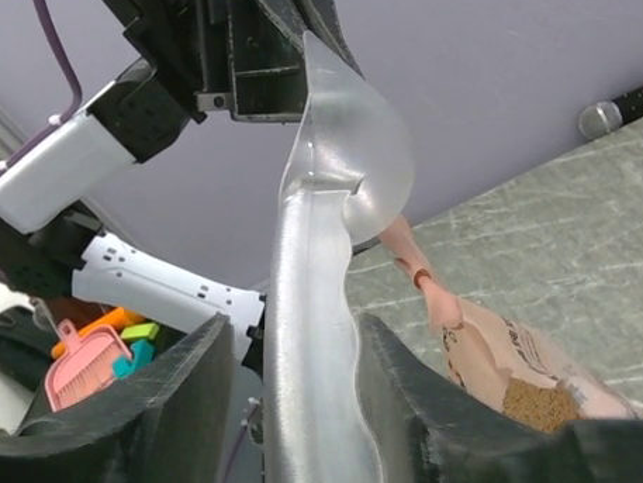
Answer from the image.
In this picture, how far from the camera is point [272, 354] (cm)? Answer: 12.8 cm, roughly.
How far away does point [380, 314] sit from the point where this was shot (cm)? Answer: Its depth is about 73.4 cm.
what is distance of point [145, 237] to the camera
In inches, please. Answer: Roughly 34.9 in from the viewpoint.
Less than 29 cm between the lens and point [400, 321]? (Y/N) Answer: N
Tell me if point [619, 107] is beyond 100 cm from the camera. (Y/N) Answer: N
